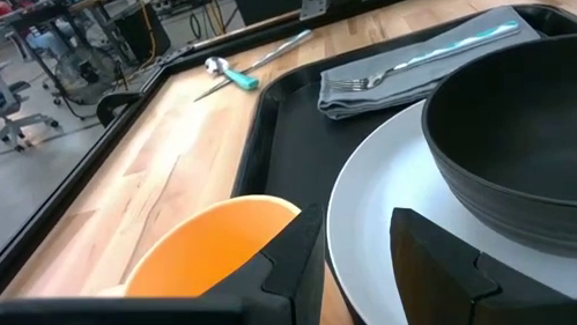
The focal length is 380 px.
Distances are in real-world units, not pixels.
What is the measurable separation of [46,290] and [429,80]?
15.75 inches

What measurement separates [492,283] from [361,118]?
32.7 cm

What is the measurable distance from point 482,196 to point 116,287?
0.28 m

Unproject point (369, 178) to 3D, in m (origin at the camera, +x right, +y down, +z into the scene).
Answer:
(0.058, 0.011, 0.261)

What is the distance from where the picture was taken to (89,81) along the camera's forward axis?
362.6cm

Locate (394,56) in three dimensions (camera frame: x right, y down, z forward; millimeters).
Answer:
(129, -129, 440)

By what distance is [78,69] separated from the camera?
3586 mm

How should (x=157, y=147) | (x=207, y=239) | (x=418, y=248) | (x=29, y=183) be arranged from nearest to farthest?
(x=418, y=248) → (x=207, y=239) → (x=157, y=147) → (x=29, y=183)

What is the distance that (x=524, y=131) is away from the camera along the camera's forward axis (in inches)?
9.64

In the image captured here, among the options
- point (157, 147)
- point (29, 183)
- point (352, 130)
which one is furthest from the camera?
point (29, 183)

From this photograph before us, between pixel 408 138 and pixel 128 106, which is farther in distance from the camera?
pixel 128 106

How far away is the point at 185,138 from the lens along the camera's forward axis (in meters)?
0.49

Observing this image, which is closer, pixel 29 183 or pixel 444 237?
pixel 444 237

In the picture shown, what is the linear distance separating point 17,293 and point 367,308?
0.33 metres

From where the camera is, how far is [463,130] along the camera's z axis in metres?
0.23

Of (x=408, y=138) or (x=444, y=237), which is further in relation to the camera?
(x=408, y=138)

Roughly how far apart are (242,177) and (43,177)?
9.669ft

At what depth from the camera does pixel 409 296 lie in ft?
0.28

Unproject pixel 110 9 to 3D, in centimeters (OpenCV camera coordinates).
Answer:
(-172.4, -148.9, 376.8)

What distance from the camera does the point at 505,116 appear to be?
9.66 inches

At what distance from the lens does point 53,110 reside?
3.88m

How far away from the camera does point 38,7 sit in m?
3.39

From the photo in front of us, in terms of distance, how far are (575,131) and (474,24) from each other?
238 mm
